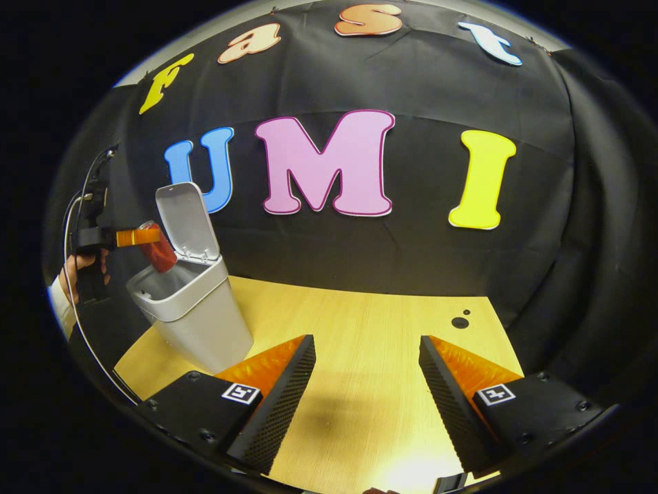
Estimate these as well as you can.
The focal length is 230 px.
Could you tell me how far apart the spot at <523, 308> and the wooden table near <371, 329> really are?
[1] 0.260 metres
[2] 0.474 metres
[2] 0.474 metres
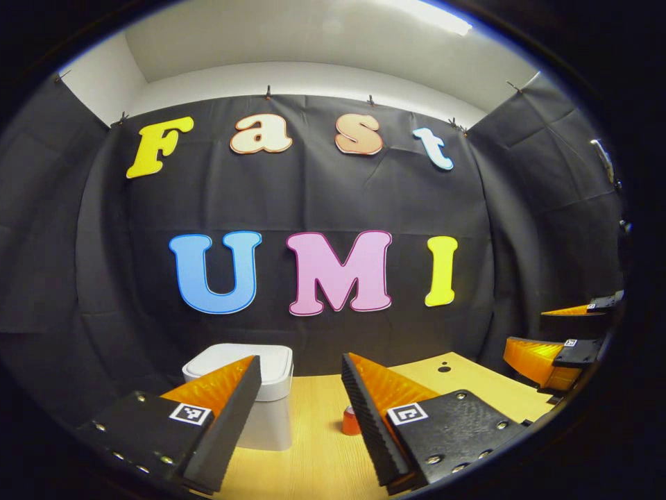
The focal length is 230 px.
Could you tell me how far apart the small red pop can near <349, 421> and the spot at <487, 241> really are?
[1] 5.532 metres
[2] 1.720 metres
[3] 3.085 metres
[4] 0.959 metres
[4] 0.959 metres
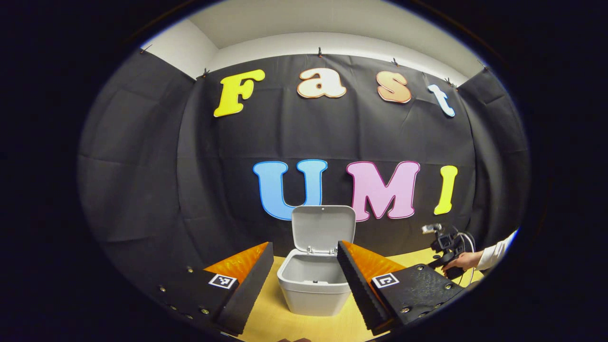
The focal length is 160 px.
Could you tell me how far apart the bin near <312, 285> and the spot at <391, 187> really are?
[1] 0.547 metres
[2] 0.360 metres
[1] 0.547 metres
